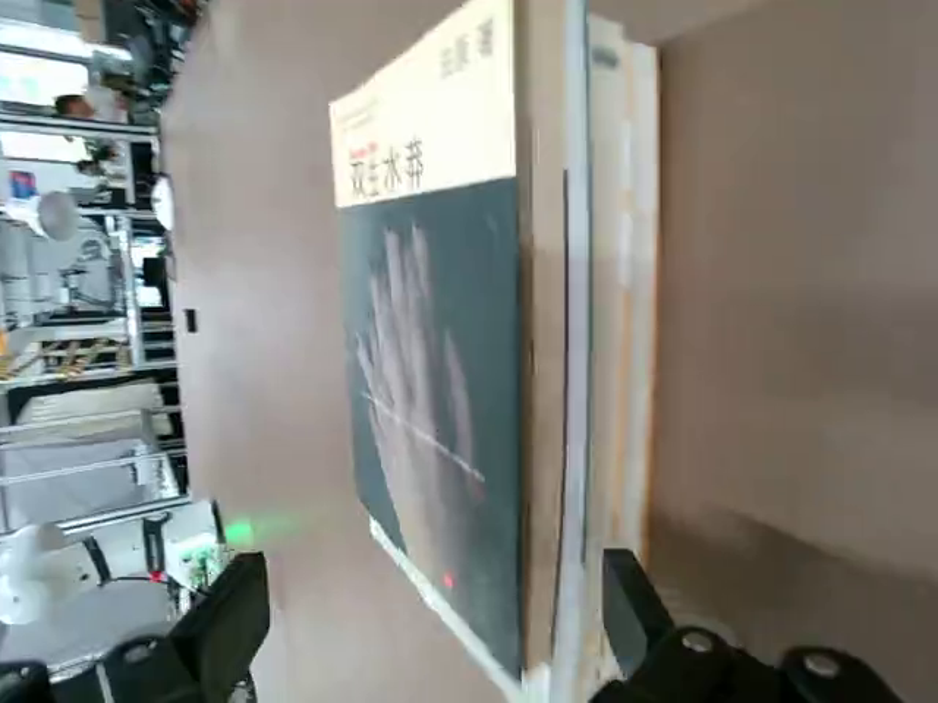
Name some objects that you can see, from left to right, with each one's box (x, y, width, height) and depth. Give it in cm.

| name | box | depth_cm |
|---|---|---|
| small black object | [82, 538, 29, 46] | 115.7 |
| small black object | [141, 514, 29, 60] | 121.5 |
| book | [330, 0, 193, 678] | 19.9 |

